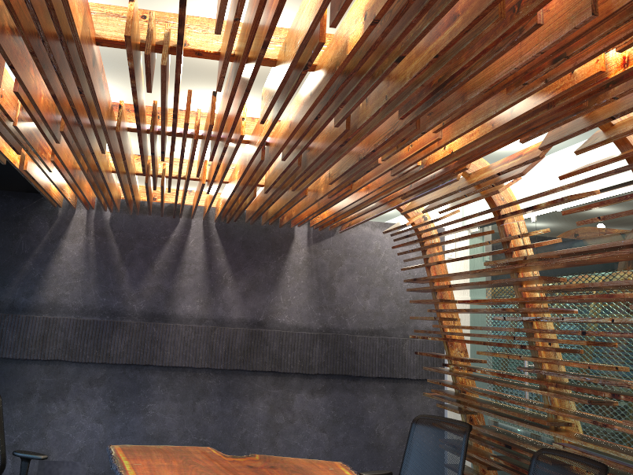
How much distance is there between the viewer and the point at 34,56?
9.58 feet

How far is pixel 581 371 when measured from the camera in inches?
249

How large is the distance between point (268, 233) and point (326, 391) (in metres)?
1.89

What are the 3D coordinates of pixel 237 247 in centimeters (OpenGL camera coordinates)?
(-92, -11, -815)

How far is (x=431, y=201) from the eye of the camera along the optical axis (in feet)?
18.9

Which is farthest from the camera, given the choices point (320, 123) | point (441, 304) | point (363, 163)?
point (441, 304)

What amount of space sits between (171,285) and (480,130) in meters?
4.93

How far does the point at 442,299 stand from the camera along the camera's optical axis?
632 centimetres

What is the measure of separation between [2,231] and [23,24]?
18.2 feet

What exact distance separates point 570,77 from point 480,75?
1.26 feet

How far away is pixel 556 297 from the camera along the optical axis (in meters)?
4.47

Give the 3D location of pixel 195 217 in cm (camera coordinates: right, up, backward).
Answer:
(-142, 23, -808)

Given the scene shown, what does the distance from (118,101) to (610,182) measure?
4175 mm

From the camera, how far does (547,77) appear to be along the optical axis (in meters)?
2.96

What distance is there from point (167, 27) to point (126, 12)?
32 centimetres

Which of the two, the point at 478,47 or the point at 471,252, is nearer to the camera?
the point at 478,47

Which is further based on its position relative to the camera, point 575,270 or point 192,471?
point 575,270

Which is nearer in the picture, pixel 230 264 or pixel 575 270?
pixel 575 270

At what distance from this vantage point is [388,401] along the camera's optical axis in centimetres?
835

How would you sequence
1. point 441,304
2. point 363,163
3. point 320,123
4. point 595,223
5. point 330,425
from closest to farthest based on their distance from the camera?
point 320,123 < point 363,163 < point 595,223 < point 441,304 < point 330,425

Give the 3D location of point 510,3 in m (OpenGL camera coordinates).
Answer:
(0.70, 0.84, -2.42)

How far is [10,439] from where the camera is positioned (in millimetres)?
7444

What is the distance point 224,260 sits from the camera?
811 cm
